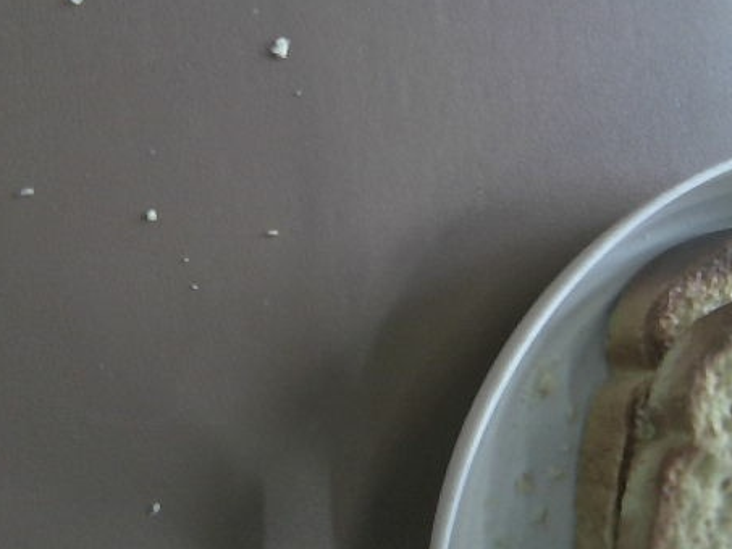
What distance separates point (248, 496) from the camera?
0.549ft

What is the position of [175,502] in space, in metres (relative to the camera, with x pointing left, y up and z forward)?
(0.041, -0.049, 0.163)

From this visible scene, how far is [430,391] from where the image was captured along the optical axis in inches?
6.95

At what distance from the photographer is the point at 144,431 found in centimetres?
16.0

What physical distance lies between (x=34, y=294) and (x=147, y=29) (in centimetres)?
5.8

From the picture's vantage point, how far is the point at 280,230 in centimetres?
16.3

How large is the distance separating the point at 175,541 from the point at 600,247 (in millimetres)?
112

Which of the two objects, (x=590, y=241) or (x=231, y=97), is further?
(x=590, y=241)

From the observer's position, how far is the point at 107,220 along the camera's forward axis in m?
0.152

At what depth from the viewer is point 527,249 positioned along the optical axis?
18.0cm

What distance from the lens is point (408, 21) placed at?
165 mm

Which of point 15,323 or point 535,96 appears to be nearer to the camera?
point 15,323

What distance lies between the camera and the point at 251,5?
155 mm

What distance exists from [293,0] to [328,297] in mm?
64

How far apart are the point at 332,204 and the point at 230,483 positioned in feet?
0.213

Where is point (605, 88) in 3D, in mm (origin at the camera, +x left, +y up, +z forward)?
(-58, 45, 180)

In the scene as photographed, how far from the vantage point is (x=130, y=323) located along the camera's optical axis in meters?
0.156

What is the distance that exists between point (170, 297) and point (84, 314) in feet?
0.056

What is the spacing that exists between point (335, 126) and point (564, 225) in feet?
0.201

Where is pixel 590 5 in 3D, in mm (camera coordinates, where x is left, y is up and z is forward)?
(-54, 64, 177)

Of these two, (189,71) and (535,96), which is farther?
(535,96)
